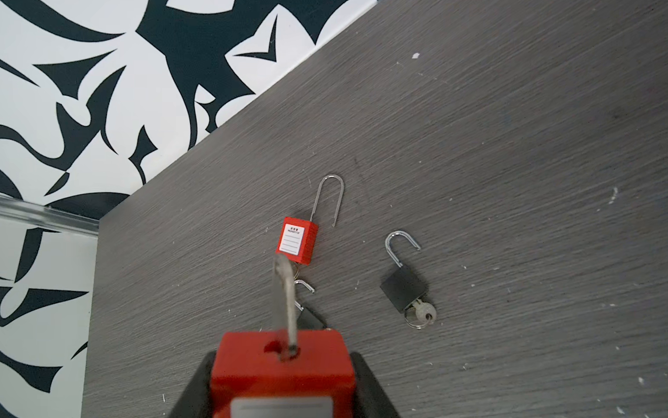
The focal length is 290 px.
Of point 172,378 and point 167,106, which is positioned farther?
point 167,106

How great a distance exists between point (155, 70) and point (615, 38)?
51.2 centimetres

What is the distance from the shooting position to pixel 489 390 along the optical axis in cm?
25.0

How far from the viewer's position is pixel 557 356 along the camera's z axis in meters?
0.24

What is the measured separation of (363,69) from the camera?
0.38m

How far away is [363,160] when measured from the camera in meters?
0.35

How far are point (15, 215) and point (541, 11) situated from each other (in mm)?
898

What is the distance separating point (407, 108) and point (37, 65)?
494 millimetres

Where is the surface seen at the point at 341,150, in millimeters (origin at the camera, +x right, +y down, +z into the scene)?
(5, -67, 366)

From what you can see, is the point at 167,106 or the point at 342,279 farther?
the point at 167,106

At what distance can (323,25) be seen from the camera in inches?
16.86

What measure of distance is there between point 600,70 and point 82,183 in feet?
2.57

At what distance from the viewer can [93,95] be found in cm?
39.5

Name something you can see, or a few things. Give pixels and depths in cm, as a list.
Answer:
- red padlock (281, 387): 7.6 cm
- small black padlock (404, 286): 28.2 cm
- silver key (422, 313): 27.5 cm

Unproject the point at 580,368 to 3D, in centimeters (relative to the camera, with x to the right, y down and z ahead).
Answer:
(16.2, 10.0, 23.5)

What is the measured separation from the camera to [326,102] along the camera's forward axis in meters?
0.40

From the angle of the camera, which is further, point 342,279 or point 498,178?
point 342,279

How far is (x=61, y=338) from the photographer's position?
20.77 inches
